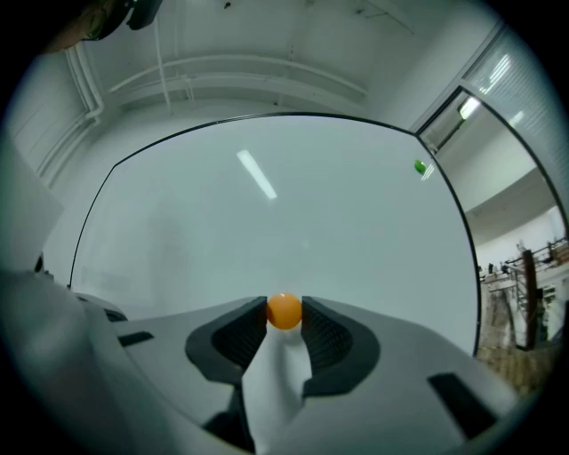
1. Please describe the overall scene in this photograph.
A wide-angle view shows a gripper holding a small round object in front of a large, glossy board with a dark border. The surrounding room has pale walls and ceiling with exposed pipes. On the right, a glazed opening gives a view of a cluttered area.
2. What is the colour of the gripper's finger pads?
Black
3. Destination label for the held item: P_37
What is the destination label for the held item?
The destination label for the held item is P_37.
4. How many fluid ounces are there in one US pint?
There are 16 US fluid ounces in one US pint.
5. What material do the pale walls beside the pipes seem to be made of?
Painted plaster or masonry
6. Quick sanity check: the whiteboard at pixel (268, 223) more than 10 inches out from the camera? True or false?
false
